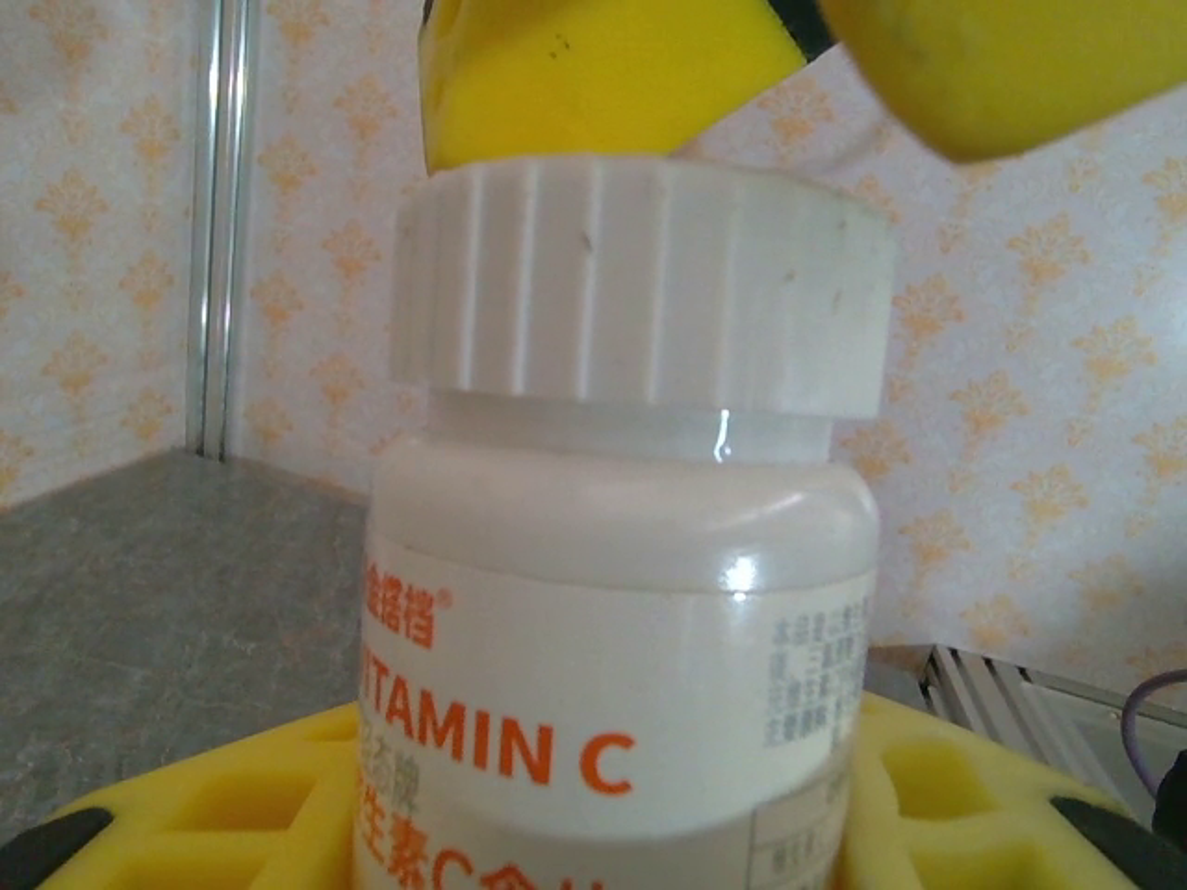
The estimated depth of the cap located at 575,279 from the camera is 4.6 cm.
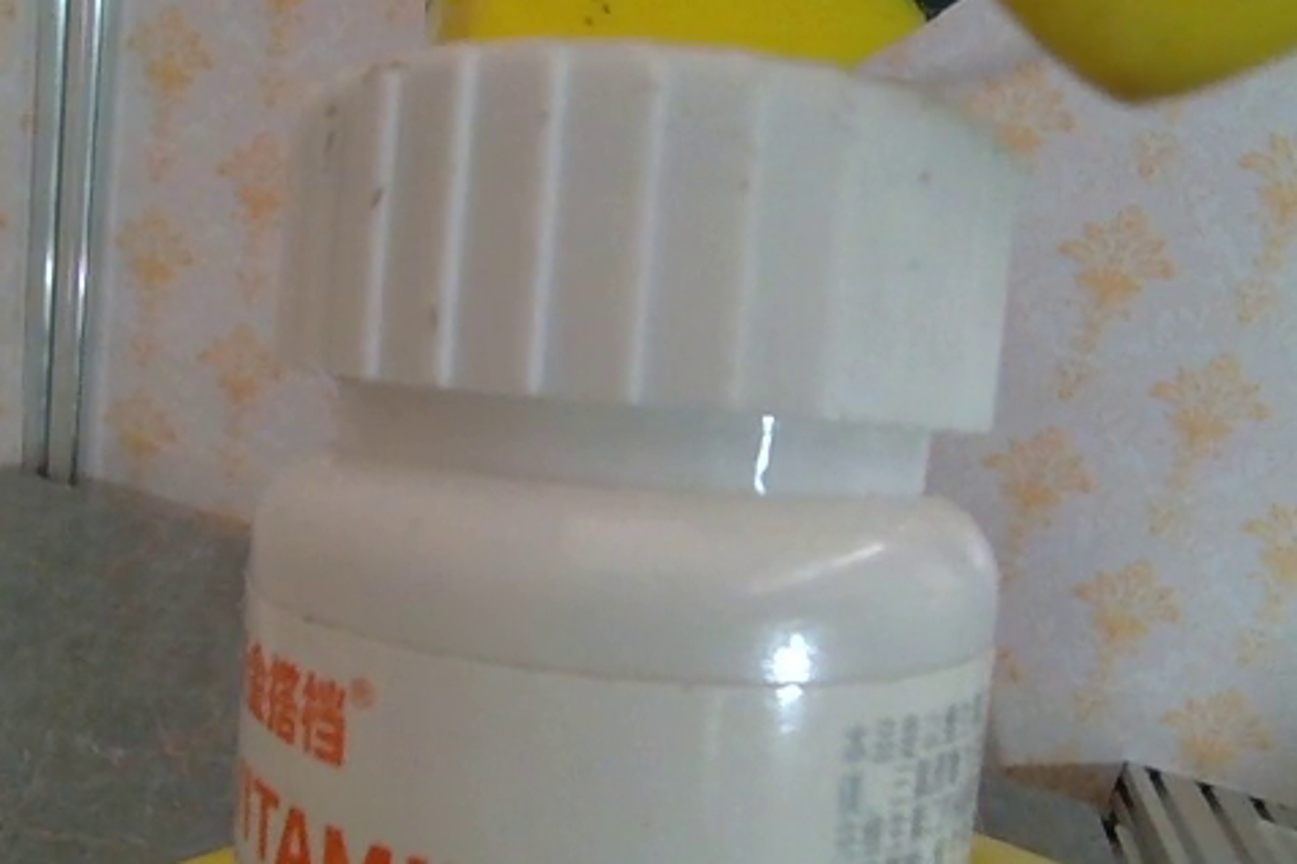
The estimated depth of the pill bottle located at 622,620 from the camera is 5.4 cm.
